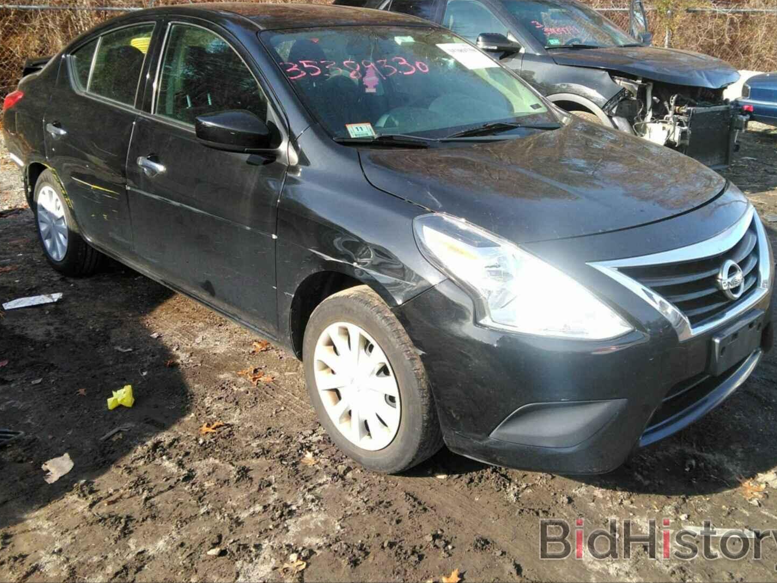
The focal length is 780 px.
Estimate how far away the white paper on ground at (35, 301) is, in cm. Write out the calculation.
Opposite edges: (1, 306), (62, 296)
Real span ≈ 38.4 cm
Span in pixels = √((62 − 1)² + (306 − 296)²) = 62 px
Distance from the camera = focal length × real span ÷ span in pixels = 780 × 38.4 ÷ 62 = 483.1 cm
